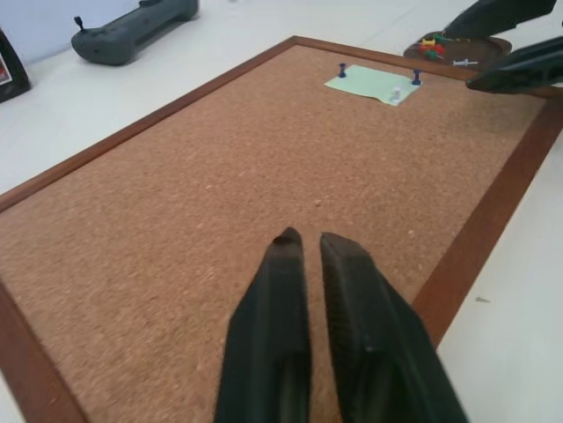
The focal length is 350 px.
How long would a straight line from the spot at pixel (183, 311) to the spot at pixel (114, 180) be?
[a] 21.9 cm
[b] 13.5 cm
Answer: [b]
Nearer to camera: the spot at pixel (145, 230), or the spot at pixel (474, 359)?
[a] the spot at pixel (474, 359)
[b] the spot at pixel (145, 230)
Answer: [a]
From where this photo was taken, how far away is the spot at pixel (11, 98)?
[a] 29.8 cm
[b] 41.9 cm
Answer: [b]
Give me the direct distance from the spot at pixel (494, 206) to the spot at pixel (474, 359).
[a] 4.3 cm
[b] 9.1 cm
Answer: [b]
